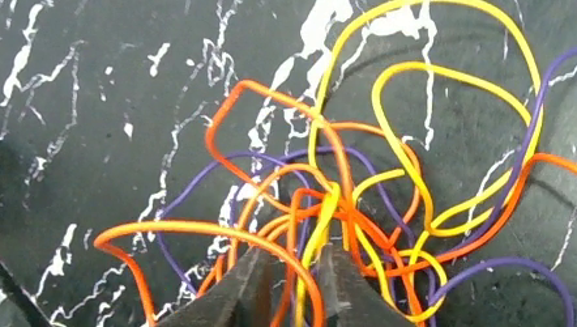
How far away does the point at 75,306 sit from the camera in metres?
0.26

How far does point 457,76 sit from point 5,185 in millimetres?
239

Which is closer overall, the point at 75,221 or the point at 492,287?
the point at 492,287

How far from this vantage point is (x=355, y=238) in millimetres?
185

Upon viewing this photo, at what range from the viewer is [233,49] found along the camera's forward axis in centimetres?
24.0

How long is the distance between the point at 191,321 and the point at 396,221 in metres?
0.11

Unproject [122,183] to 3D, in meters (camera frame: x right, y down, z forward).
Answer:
(-0.075, 0.009, 0.260)

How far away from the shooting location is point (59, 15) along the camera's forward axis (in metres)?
0.31

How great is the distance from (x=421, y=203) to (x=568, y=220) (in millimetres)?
45

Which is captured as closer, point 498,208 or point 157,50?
point 498,208

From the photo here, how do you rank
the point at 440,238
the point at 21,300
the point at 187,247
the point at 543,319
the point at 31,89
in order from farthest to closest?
the point at 31,89
the point at 21,300
the point at 187,247
the point at 440,238
the point at 543,319

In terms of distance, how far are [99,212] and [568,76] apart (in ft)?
0.66

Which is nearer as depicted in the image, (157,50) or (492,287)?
(492,287)

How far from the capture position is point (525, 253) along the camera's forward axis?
16.6 centimetres

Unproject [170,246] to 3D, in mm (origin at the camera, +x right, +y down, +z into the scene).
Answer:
(-49, 35, 238)

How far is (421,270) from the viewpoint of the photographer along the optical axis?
18.1 centimetres

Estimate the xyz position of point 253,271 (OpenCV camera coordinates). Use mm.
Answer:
(-8, 26, 135)

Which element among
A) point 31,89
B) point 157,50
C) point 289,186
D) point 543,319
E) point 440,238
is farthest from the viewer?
point 31,89

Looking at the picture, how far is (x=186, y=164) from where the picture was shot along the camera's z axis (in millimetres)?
242

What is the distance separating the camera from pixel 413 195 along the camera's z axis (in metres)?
0.19

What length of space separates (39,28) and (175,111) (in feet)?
0.38

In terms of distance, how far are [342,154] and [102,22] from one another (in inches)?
6.17

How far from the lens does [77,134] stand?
281mm
